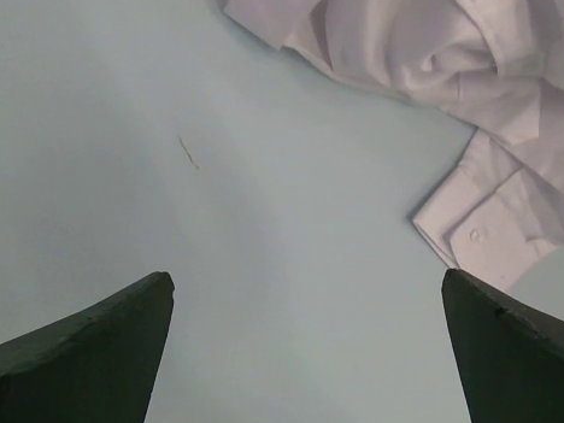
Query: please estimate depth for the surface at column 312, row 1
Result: about 28.1cm
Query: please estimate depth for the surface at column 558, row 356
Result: about 7.8cm
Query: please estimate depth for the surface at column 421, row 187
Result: about 34.5cm
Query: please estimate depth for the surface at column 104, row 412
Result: about 10.3cm
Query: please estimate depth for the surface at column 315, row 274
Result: about 33.2cm
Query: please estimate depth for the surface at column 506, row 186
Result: about 35.2cm
